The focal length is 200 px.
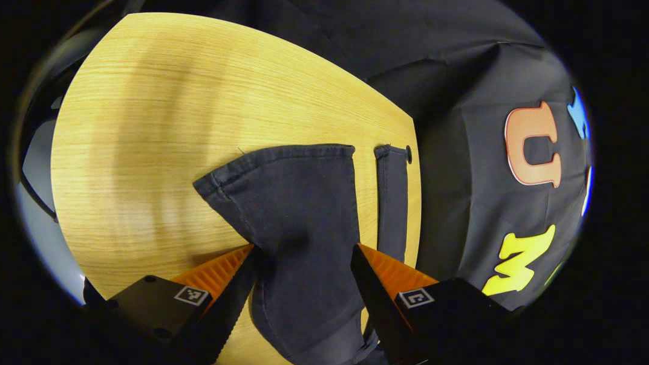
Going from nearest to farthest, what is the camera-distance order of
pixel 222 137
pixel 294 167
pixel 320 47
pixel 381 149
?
pixel 222 137 < pixel 294 167 < pixel 381 149 < pixel 320 47

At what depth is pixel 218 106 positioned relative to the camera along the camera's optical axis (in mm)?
114

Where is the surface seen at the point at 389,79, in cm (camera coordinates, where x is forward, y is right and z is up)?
(58.2, 24.3, 41.9)

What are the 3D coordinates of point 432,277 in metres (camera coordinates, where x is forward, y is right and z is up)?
(0.545, 0.400, -0.394)

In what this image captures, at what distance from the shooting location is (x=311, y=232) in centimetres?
17.6

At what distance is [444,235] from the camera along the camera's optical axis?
0.526 metres

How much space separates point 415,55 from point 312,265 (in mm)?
703

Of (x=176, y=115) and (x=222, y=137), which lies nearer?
(x=176, y=115)

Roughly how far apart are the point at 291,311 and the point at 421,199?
0.562 metres

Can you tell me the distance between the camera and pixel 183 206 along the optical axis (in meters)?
0.098

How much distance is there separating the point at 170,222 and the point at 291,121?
13.9 centimetres

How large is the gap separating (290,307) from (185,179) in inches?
6.31

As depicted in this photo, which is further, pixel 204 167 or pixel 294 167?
pixel 294 167

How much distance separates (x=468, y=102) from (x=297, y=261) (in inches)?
25.92

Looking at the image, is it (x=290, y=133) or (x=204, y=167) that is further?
(x=290, y=133)

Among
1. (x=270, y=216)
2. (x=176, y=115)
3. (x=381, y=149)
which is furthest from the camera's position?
(x=381, y=149)

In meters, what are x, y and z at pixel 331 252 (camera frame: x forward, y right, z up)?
(0.198, 0.009, -0.086)

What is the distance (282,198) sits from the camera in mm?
152

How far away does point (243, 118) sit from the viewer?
0.131 meters

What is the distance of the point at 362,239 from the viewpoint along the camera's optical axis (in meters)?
0.253

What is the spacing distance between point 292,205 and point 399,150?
27.4 cm

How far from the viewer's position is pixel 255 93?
13.7 centimetres

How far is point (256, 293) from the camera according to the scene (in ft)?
0.422
